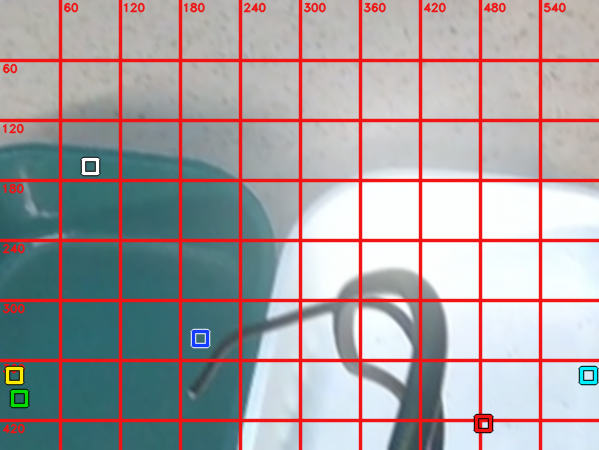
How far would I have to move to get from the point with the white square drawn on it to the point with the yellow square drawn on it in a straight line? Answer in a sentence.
As the crow flies, the point with the white square drawn on it to the point with the yellow square drawn on it is 10.5 cm.
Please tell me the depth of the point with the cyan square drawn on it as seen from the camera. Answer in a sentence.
Measured from the camera, the point with the cyan square drawn on it is 39.0 cm away.
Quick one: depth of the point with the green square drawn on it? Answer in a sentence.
The depth of the point with the green square drawn on it is 42.0 cm.
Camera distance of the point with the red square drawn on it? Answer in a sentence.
From the lens, the point with the red square drawn on it is about 38.8 cm away.
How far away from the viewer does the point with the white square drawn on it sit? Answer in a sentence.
The point with the white square drawn on it lies at roughly 40.9 cm from the camera.
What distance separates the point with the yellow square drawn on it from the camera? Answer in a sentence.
Seen from the camera, the point with the yellow square drawn on it lies at a depth of 42.6 cm.
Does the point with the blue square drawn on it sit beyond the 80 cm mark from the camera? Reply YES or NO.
NO
